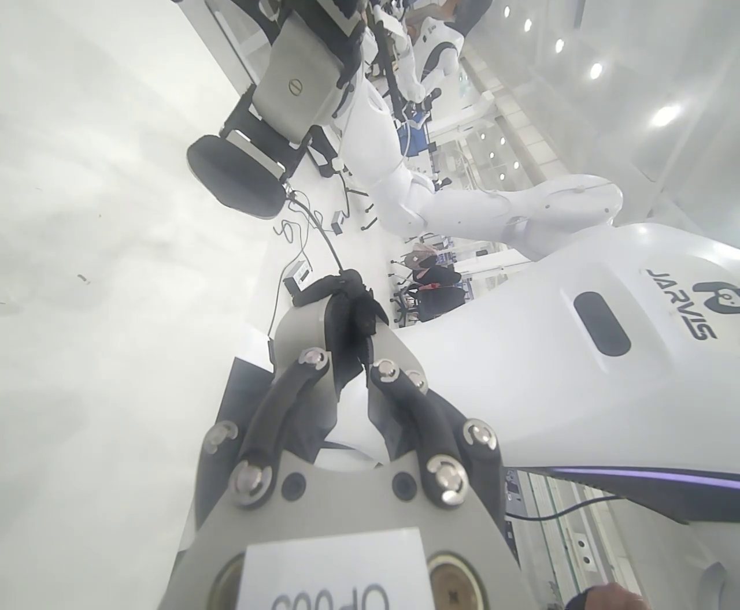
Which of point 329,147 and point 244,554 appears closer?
point 244,554

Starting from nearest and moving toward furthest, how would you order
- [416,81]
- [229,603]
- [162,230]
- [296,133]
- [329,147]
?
[229,603] → [296,133] → [162,230] → [416,81] → [329,147]

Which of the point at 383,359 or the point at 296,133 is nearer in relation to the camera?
the point at 383,359

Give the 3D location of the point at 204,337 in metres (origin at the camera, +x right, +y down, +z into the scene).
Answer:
(-0.223, 0.050, 0.381)

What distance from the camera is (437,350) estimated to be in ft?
1.160

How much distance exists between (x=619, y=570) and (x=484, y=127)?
7239 mm

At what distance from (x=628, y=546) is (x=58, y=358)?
566.5 cm

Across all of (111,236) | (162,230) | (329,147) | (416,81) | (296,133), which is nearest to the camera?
(296,133)

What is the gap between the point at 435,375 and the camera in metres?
0.337

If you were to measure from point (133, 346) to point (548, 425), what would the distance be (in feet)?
1.510

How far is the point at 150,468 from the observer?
29.0 cm

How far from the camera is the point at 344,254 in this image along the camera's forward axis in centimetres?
275.2

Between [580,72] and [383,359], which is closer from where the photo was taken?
[383,359]

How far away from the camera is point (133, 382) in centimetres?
29.1

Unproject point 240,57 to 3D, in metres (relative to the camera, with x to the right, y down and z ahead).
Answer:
(-0.721, -1.539, 1.616)

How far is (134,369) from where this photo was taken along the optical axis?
0.967 ft

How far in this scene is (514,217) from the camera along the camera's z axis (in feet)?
1.502

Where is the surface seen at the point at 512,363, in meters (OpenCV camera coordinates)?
(0.178, 0.069, 0.293)

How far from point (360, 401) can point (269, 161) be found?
321mm

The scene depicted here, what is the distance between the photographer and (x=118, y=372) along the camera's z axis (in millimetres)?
281

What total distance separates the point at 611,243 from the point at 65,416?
23.28 inches

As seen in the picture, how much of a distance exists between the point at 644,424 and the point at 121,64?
714 millimetres

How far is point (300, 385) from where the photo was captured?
7.8 cm
